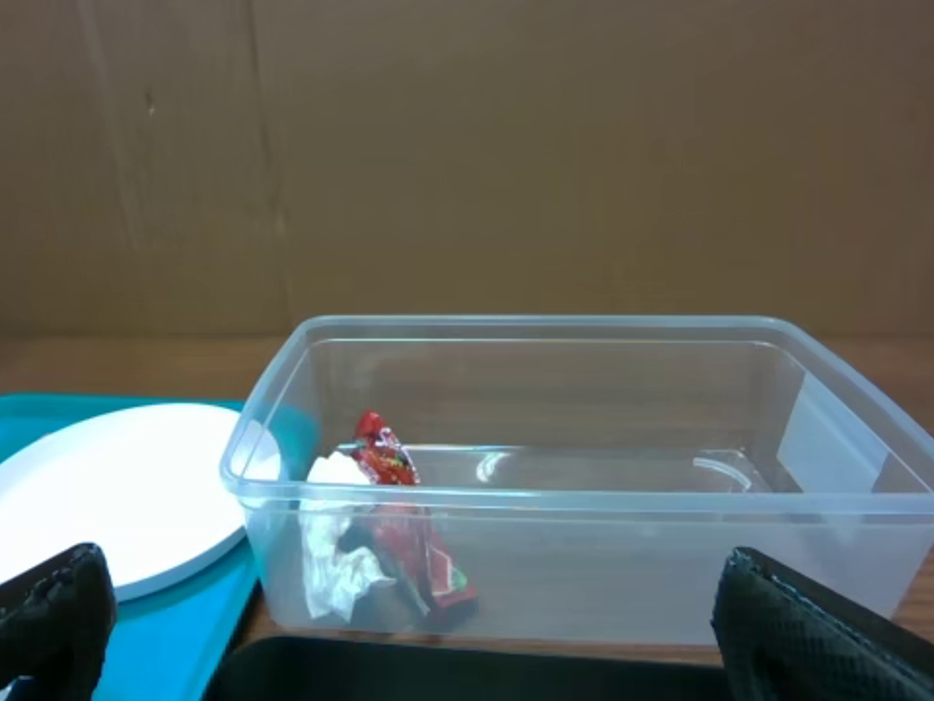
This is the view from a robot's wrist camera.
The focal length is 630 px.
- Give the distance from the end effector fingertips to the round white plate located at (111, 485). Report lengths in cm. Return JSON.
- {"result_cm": 37.6}
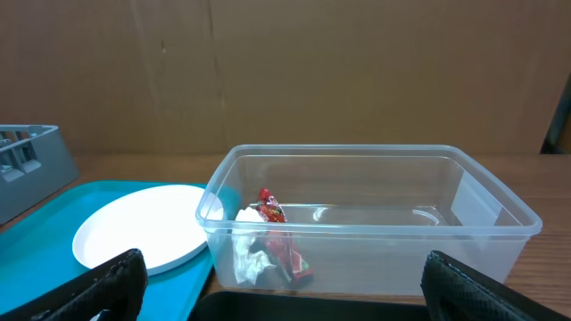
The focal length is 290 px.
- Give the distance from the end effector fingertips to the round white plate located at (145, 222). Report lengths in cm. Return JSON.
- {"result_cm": 37.6}
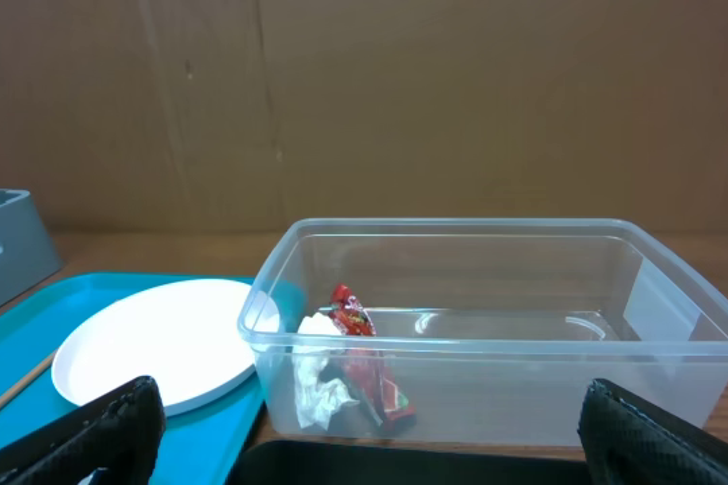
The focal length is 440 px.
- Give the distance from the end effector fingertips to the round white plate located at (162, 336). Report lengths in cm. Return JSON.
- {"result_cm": 37.5}
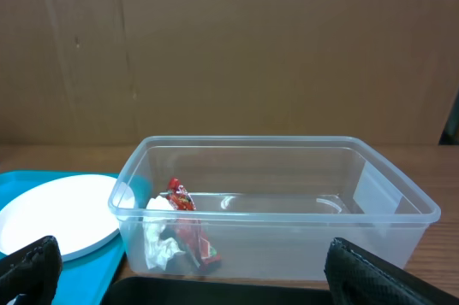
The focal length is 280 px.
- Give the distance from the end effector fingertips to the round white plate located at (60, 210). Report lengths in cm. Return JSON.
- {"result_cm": 37.6}
